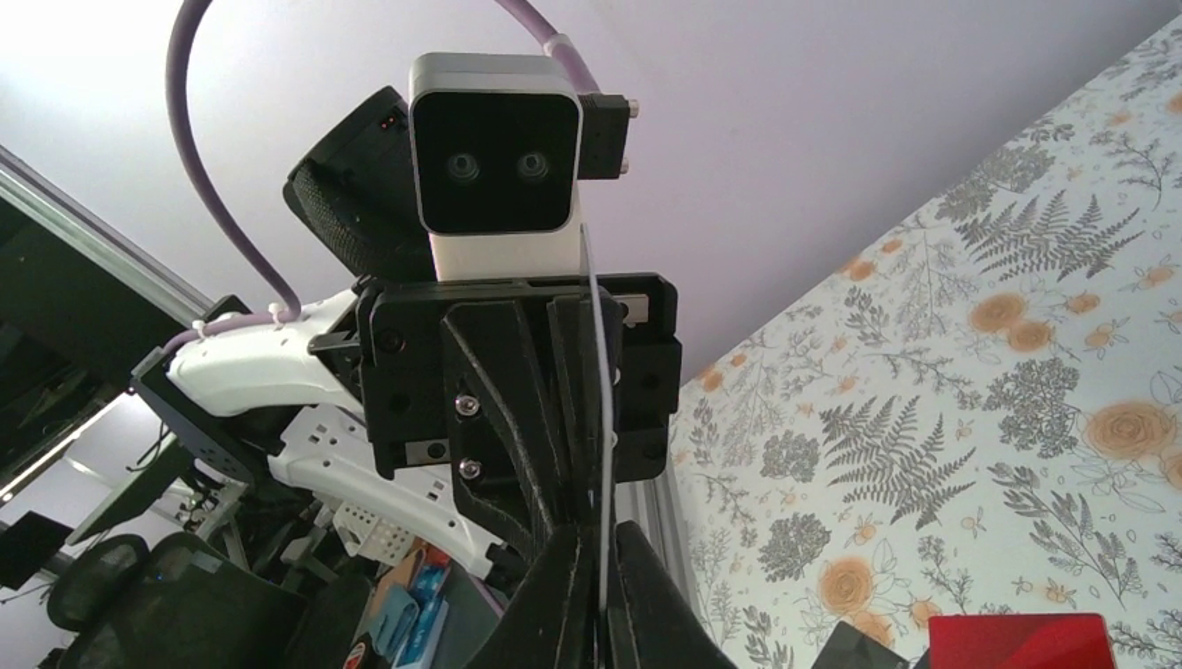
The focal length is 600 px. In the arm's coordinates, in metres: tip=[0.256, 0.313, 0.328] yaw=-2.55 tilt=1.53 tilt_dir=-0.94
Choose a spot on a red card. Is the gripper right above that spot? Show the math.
Red card: pixel (979, 641)
Where the gripper would land: below the image
Gap right in the image: about 0.001 m
Gap up in the image: about 0.151 m
Image right, in the arm's axes = (cos(yaw), sin(yaw)) = (cos(-2.55), sin(-2.55)) = (-0.830, -0.558)
Image up, in the arm's axes = (-sin(yaw), cos(yaw)) = (0.558, -0.830)
Move = gap right * image right + gap up * image up = 0.001 * (-0.830, -0.558) + 0.151 * (0.558, -0.830) = (0.083, -0.126) m
New position = tip + move = (0.256, 0.313) + (0.083, -0.126) = (0.339, 0.187) m
Length of the move = sqrt(0.083^2 + (-0.126)^2) = 0.151 m
Lined up (within 0.02 m)? 0.151 >= 0.02, so no
